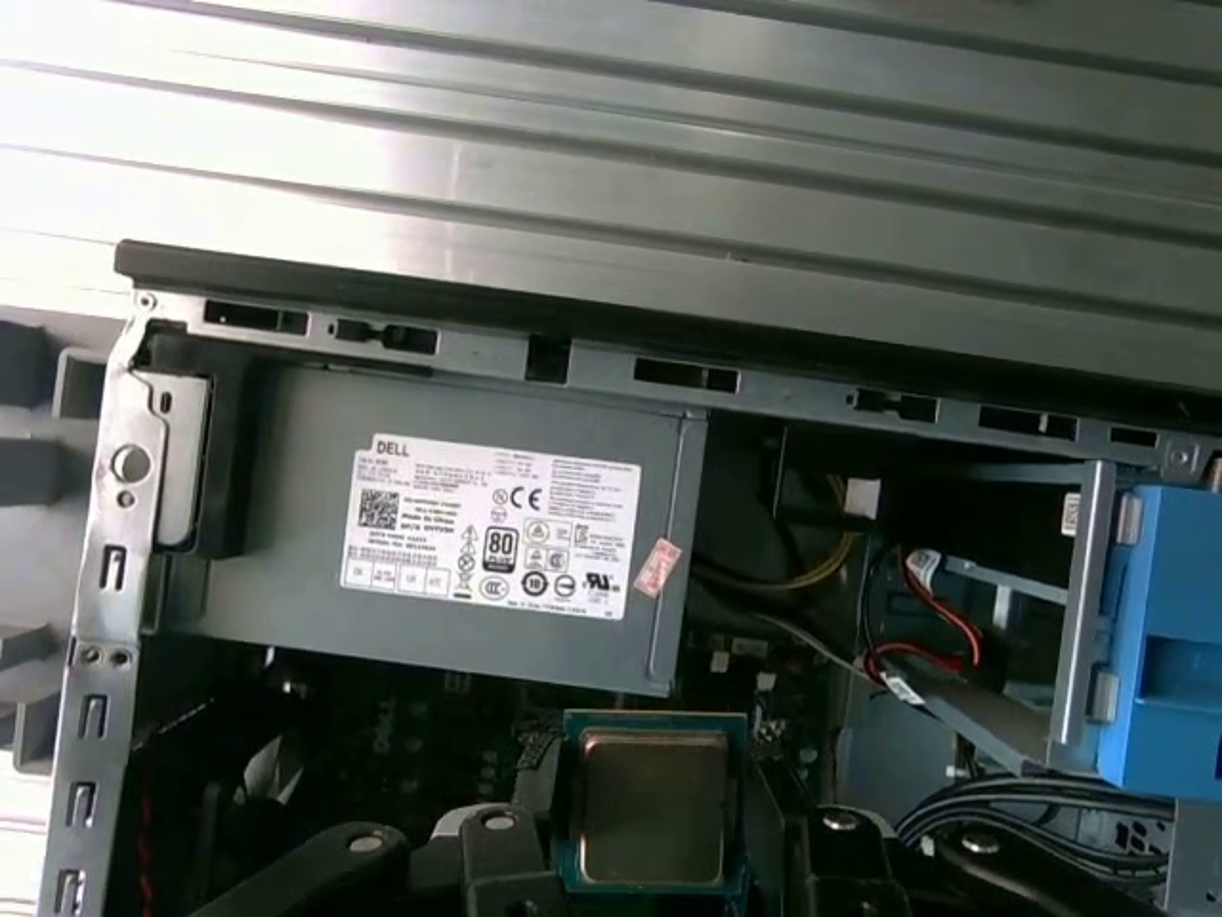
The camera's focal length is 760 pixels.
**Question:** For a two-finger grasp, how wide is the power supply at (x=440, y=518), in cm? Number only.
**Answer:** 7.6

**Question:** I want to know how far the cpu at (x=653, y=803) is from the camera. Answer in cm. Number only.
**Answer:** 15.4

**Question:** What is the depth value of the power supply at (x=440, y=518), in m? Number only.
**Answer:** 0.205

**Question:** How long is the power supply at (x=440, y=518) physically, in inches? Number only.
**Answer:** 4.6

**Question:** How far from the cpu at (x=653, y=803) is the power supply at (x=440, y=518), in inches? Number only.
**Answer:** 3.7

